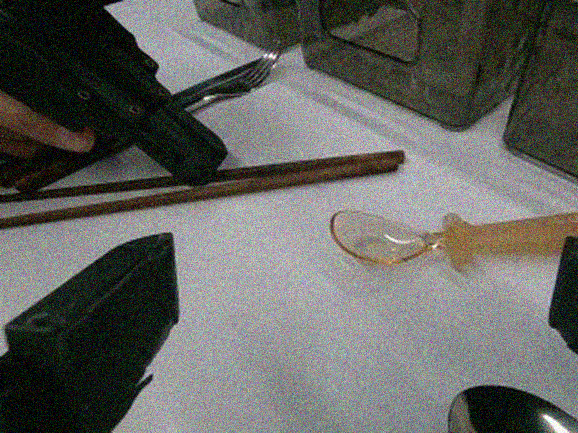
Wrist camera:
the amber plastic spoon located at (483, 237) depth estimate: 15.8 cm
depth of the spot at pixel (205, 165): 21.3 cm
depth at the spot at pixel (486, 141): 21.0 cm
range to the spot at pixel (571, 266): 7.2 cm
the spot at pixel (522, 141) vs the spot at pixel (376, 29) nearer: The spot at pixel (522, 141)
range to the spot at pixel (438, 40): 19.8 cm
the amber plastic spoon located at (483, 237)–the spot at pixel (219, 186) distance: 13.6 cm
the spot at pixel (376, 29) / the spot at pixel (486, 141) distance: 9.3 cm
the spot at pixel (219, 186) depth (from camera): 21.9 cm
